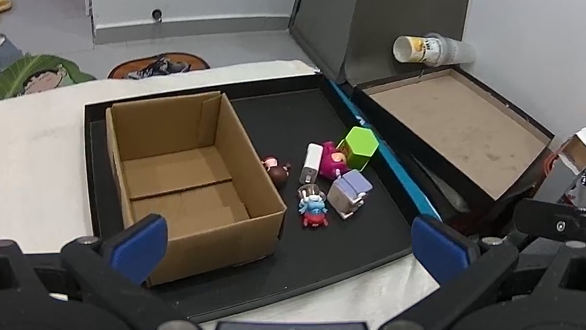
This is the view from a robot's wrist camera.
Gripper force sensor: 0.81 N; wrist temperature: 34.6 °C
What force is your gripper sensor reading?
My gripper force sensor reads 0.81 N.
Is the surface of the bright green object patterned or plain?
Plain
Width of the green hexagon block at 361,147 please. Tell me briefly.
Close to 50mm.
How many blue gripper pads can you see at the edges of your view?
Two
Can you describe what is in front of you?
An open, empty cardboard box sits in a black tray beside a small group of colorful toys, with blue-padded gripper fingers at the edges of the view.
